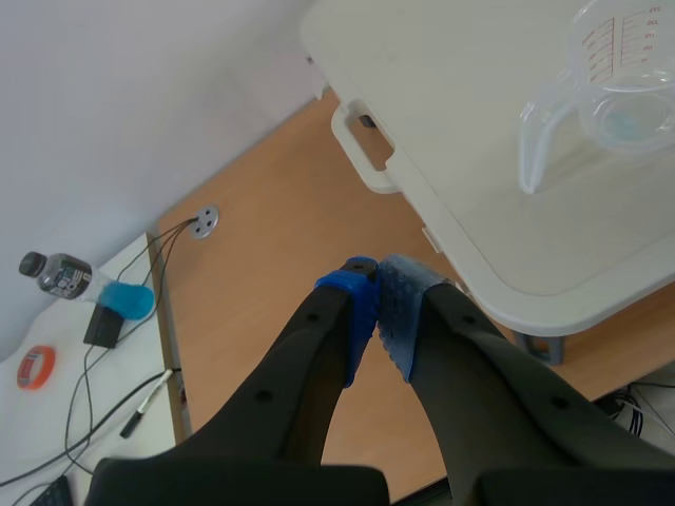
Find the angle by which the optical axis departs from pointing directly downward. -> Around 36°
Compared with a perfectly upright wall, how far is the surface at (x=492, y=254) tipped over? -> Around 87°
